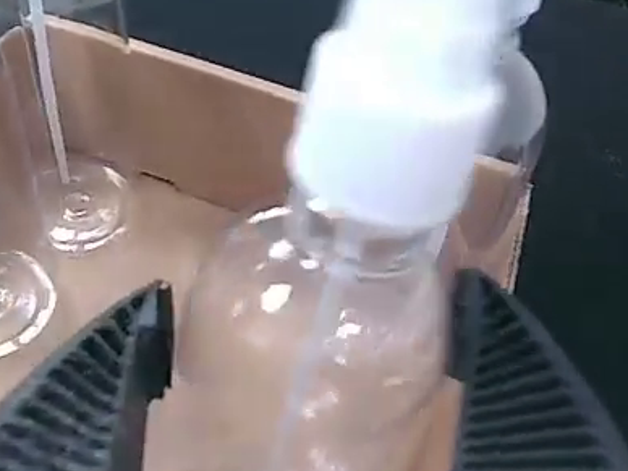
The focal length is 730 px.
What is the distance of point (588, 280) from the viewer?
0.24m

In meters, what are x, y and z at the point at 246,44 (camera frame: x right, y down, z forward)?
(-0.028, -0.081, 0.305)

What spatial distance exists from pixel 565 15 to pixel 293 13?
0.13 metres

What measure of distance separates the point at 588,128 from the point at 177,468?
203 millimetres

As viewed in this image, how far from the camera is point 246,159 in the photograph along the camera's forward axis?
0.716ft

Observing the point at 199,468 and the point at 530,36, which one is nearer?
the point at 199,468

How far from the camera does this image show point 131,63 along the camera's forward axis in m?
0.20

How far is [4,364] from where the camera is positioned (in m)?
0.20

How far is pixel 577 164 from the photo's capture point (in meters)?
0.28

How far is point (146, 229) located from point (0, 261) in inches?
1.76

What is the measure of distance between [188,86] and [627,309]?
15.0 cm

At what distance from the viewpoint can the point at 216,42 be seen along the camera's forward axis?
30.2cm

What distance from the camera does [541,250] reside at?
0.813 ft

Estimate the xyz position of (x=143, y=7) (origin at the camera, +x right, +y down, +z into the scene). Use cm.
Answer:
(-7.4, -10.0, 31.2)

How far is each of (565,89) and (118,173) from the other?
7.33 inches

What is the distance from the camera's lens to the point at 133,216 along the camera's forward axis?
23.2 centimetres

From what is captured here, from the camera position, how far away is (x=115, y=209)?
0.23 metres

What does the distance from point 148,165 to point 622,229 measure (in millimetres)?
161

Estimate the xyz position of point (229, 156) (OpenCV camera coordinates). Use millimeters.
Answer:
(-26, -24, 219)
